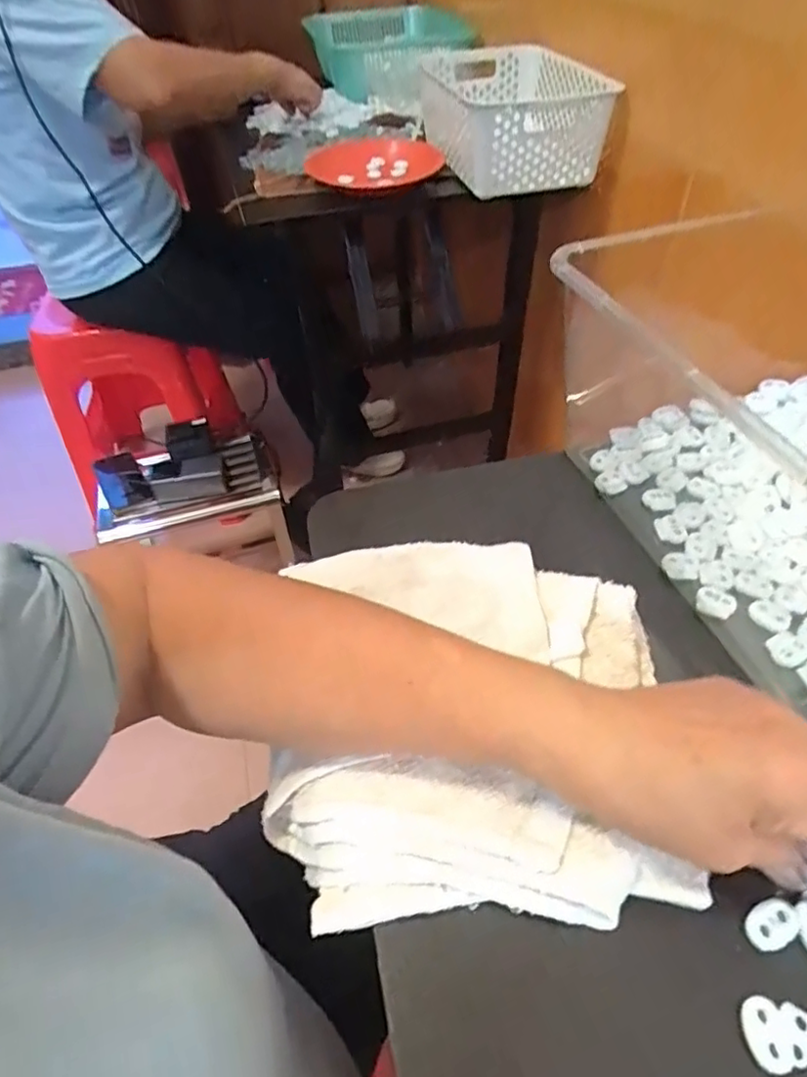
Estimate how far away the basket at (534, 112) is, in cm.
93.6
